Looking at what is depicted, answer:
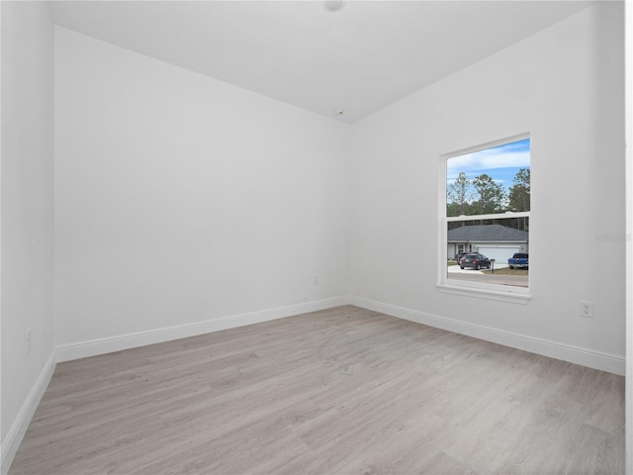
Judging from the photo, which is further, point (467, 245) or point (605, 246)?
point (467, 245)

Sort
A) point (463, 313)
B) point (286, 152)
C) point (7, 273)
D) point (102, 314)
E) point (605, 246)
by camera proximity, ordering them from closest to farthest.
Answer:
point (7, 273)
point (605, 246)
point (102, 314)
point (463, 313)
point (286, 152)

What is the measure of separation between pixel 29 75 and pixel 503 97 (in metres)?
3.92

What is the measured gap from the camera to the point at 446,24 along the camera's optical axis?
2.55 meters

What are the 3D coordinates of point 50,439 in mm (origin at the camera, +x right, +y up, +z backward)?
(-1434, -1092, -1533)

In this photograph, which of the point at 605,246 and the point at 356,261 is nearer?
the point at 605,246

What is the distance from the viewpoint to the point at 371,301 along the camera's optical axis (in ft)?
14.2

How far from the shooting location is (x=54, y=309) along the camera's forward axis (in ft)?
8.15

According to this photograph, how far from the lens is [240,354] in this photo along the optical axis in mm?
2676

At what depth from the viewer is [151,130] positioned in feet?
9.74

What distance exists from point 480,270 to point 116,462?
353cm

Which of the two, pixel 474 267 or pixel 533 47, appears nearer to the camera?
pixel 533 47

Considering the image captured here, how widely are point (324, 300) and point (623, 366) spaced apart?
315cm

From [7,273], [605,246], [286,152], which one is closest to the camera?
[7,273]

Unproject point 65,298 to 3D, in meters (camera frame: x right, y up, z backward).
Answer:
(-2.24, -0.54, -2.54)

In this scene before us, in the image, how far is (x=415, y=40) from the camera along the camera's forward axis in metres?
2.76

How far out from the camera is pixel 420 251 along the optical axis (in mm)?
3635

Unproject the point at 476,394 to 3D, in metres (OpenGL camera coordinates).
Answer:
(1.11, -1.09, -1.97)

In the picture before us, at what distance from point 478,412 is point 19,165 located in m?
3.12

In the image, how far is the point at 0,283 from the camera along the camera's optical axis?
134 cm

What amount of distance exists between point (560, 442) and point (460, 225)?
234 cm

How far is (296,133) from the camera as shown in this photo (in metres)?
4.11

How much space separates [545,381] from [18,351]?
3.44 m
